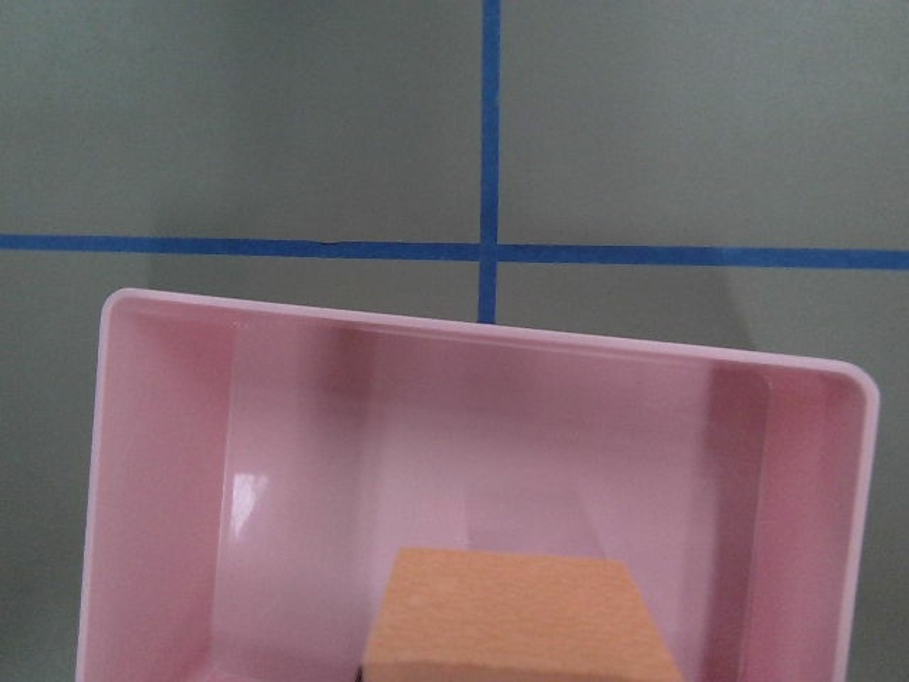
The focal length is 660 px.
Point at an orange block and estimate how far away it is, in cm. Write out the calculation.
Pixel: (465, 617)
Edges: (379, 615), (648, 615)
Span in pixels = 648 − 379 = 269 px
Actual span ≈ 6.1 cm
Depth = focal length × actual span ÷ span in pixels = 660 × 6.1 ÷ 269 = 15.0 cm
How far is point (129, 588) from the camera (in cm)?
33.5
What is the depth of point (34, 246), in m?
0.426
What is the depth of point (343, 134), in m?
0.380
